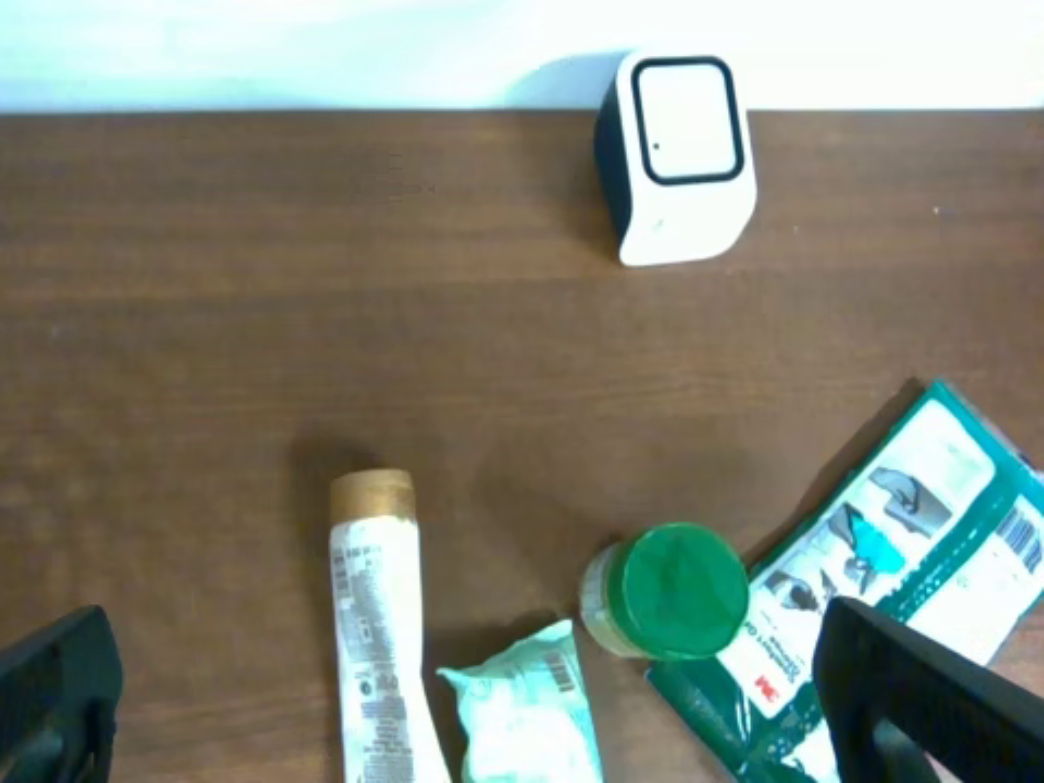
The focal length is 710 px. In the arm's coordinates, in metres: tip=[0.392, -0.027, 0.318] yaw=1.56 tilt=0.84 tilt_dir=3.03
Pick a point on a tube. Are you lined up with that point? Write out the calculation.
Tube: pixel (375, 540)
Where the gripper would land if lowered straight down: (403, 667)
Error right in the picture ≈ -0.018 m
Error up in the picture ≈ 0.063 m
Picture right, in the arm's axes = (cos(yaw), sin(yaw)) = (cos(1.56), sin(1.56)) = (0.011, 1.000)
Picture up, in the arm's axes = (-sin(yaw), cos(yaw)) = (-1.000, 0.011)
Move = error right × picture right + error up × picture up = -0.018 × (0.011, 1.000) + 0.063 × (-1.000, 0.011) = (-0.063, -0.017) m
Goal = tip + move = (0.392, -0.027) + (-0.063, -0.017) = (0.329, -0.044) m
Distance to move = √((-0.063)² + (-0.017)²) = 0.065 m
Lined up (within 0.02 m)? 0.065 ≥ 0.02, so no
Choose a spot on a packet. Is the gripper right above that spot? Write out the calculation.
Packet: pixel (520, 694)
Where the gripper would land if lowered straight down: (403, 667)
Error right in the picture ≈ 0.061 m
Error up in the picture ≈ -0.012 m
Picture right, in the arm's axes = (cos(yaw), sin(yaw)) = (cos(1.56), sin(1.56)) = (0.011, 1.000)
Picture up, in the arm's axes = (-sin(yaw), cos(yaw)) = (-1.000, 0.011)
Move = error right × picture right + error up × picture up = 0.061 × (0.011, 1.000) + (-0.012) × (-1.000, 0.011) = (0.013, 0.061) m
Goal = tip + move = (0.392, -0.027) + (0.013, 0.061) = (0.405, 0.034) m
Distance to move = √(0.013² + 0.061²) = 0.062 m
Lined up (within 0.02 m)? 0.062 ≥ 0.02, so no
